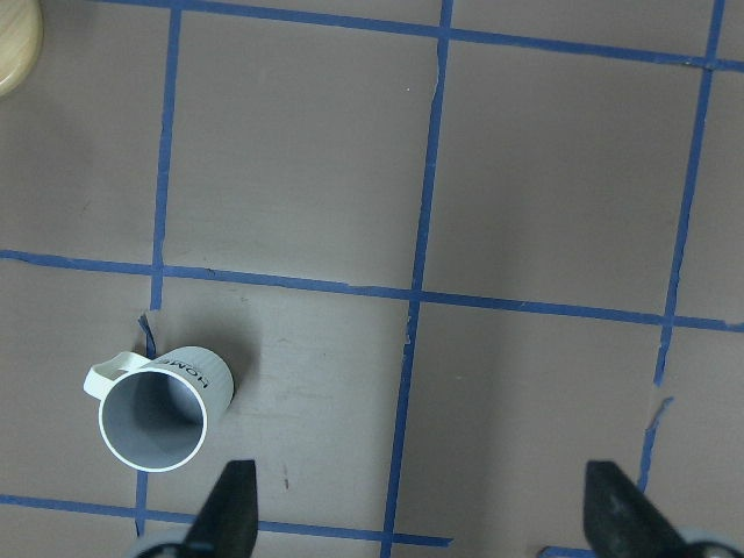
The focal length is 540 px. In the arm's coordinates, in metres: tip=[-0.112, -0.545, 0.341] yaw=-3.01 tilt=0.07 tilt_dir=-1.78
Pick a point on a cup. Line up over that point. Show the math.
Cup: pixel (158, 406)
Going straight down, the gripper lands at: (383, 325)
Offset right in the image ≈ -0.210 m
Offset up in the image ≈ -0.069 m
Image right, in the arm's axes = (cos(yaw), sin(yaw)) = (cos(-3.01), sin(-3.01)) = (-0.991, -0.131)
Image up, in the arm's axes = (-sin(yaw), cos(yaw)) = (0.131, -0.991)
Move = offset right × image right + offset up × image up = -0.210 × (-0.991, -0.131) + (-0.069) × (0.131, -0.991) = (0.199, 0.096) m
Goal = tip + move = (-0.112, -0.545) + (0.199, 0.096) = (0.087, -0.449) m
Length of the move = √(0.199² + 0.096²) = 0.221 m
Lined up already (within 0.02 m)? 0.221 ≥ 0.02, so no
